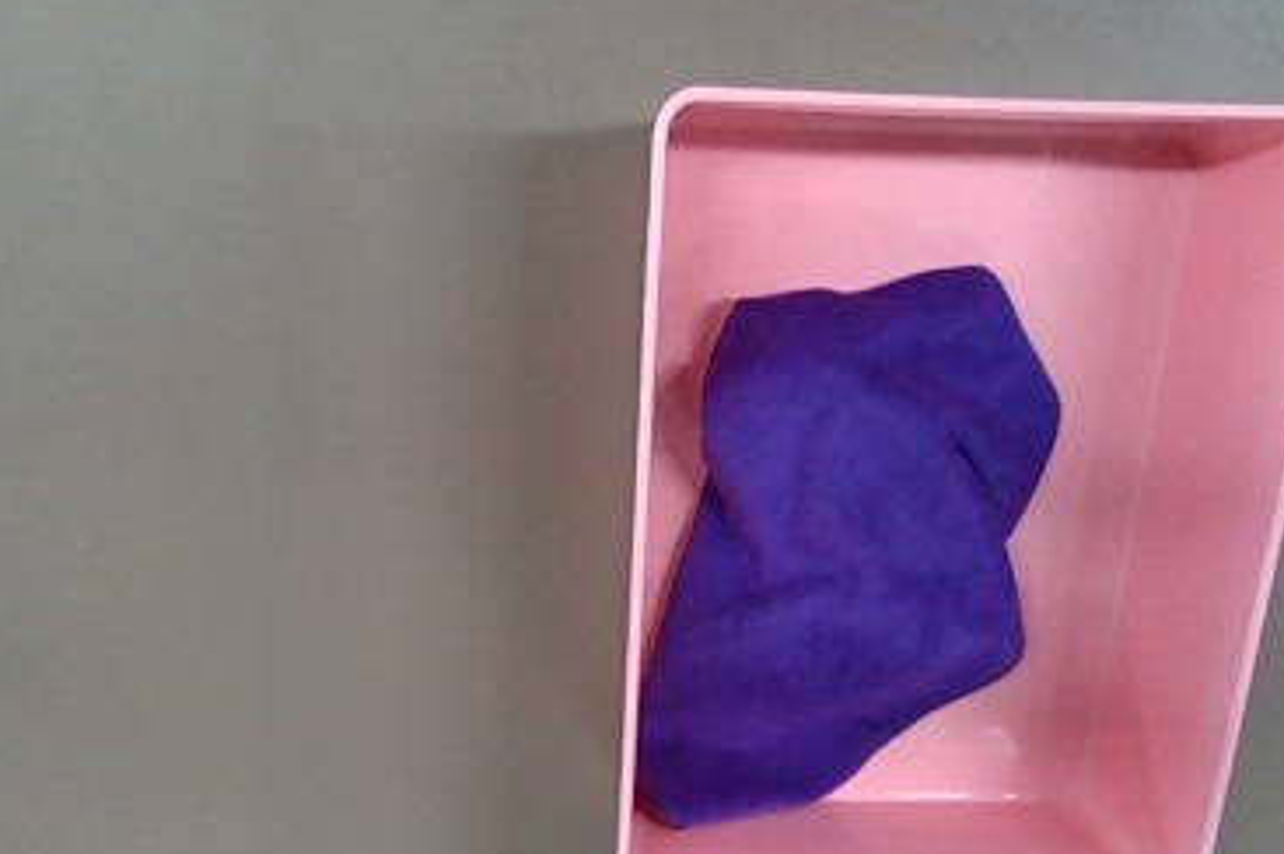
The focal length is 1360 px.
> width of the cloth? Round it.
~14 centimeters
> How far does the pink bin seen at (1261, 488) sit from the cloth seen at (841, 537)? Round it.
~16 centimeters
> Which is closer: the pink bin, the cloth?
the pink bin
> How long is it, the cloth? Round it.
~24 centimeters
